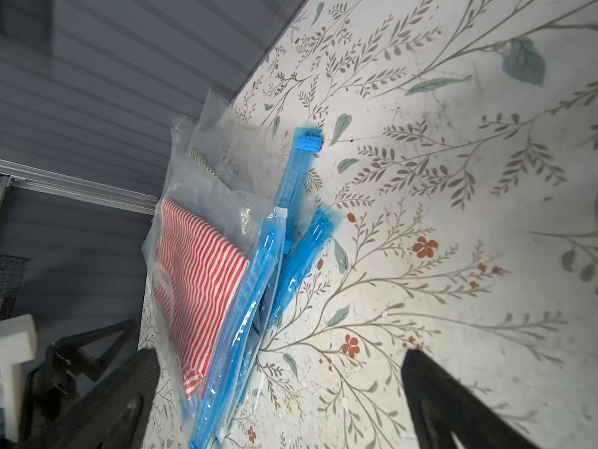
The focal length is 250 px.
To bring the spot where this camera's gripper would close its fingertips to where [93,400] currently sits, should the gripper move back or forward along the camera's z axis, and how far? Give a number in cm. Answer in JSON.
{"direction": "back", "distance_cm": 3.0}

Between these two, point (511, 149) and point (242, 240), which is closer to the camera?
point (511, 149)

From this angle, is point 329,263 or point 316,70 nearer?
point 329,263

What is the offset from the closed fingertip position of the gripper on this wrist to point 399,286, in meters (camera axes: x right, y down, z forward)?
(0.076, -0.009, 0.086)

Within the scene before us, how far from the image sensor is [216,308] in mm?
263

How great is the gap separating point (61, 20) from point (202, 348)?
0.484 metres

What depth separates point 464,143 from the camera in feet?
0.549

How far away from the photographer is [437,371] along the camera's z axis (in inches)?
3.24

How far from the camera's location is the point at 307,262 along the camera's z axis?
23.8 centimetres

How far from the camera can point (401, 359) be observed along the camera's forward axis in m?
0.173

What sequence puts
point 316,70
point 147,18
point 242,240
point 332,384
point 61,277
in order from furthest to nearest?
point 61,277
point 147,18
point 316,70
point 242,240
point 332,384

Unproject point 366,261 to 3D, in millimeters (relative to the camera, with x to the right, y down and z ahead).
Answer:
(52, 27, 204)

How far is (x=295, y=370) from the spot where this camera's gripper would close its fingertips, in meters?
0.162

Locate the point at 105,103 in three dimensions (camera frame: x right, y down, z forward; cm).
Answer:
(-39.3, -22.8, 48.0)

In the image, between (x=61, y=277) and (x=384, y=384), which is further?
(x=61, y=277)

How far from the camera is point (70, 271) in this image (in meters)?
0.656

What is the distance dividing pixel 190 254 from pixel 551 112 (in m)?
0.337

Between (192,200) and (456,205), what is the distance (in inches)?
13.24

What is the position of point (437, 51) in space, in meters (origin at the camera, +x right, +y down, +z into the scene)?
(0.101, -0.119, 0.191)

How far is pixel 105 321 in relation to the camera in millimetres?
679

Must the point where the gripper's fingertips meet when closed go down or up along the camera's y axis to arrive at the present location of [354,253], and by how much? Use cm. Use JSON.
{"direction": "up", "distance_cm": 2.7}

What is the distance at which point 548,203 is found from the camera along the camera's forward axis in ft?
0.444

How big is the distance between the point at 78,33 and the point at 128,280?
0.608 meters

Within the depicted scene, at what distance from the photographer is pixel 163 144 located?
0.602m

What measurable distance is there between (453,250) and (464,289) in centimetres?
2.2

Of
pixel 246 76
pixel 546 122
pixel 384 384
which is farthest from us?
pixel 246 76

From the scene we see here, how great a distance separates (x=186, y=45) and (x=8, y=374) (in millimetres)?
447
